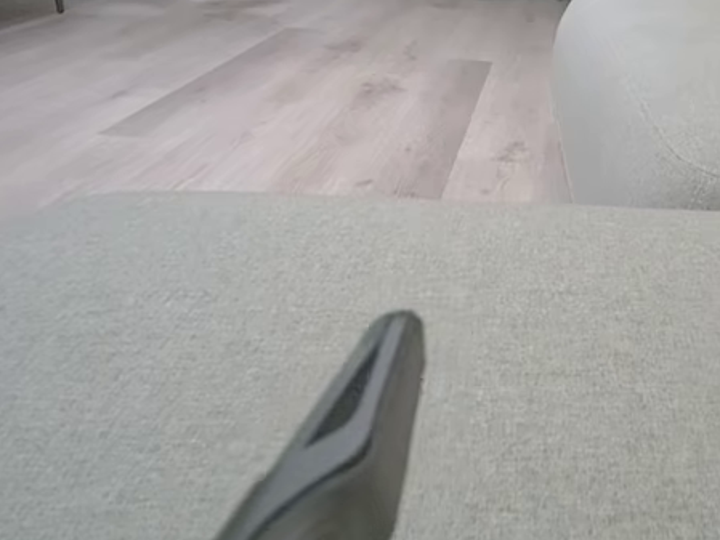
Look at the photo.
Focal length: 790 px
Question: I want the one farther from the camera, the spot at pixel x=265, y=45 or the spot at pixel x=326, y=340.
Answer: spot at pixel x=265, y=45

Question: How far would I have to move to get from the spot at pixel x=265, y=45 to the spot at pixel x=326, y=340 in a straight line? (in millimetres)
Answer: 2316

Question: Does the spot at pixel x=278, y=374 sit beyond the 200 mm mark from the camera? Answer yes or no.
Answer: yes

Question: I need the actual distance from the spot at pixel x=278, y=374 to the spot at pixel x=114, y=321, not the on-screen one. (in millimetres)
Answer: 82

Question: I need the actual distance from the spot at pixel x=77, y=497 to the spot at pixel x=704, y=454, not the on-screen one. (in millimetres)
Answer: 185

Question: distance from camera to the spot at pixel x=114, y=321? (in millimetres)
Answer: 340

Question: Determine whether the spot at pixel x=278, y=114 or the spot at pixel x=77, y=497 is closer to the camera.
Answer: spot at pixel x=77, y=497

